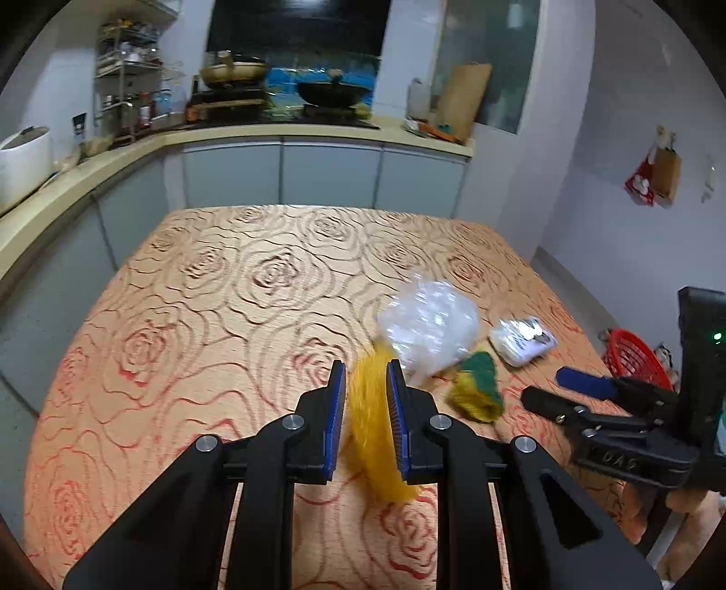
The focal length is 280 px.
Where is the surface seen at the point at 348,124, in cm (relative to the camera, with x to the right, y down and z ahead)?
(-5.3, -66.8, 90.5)

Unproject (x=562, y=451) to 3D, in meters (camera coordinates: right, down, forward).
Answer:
(0.180, 0.135, 0.177)

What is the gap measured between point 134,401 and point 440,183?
1.182 m

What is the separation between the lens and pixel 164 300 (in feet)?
0.824

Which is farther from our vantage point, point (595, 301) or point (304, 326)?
point (595, 301)

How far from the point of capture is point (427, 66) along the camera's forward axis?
43.68 inches

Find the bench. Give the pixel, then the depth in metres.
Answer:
(191, 290), 0.271 metres

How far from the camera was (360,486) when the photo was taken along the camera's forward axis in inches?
6.07

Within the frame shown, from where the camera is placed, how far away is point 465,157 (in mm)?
997

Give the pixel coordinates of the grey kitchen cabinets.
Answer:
(327, 174)

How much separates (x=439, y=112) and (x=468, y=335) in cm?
130.0

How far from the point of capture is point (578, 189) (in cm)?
162.3

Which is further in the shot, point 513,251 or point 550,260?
point 550,260

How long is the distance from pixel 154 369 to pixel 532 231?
125.5 centimetres

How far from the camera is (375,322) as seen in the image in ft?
0.906

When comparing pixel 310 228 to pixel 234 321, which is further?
pixel 310 228

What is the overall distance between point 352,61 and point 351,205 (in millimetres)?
859

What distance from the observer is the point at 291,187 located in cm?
92.9

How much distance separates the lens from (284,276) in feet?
1.022

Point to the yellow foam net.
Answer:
(372, 436)
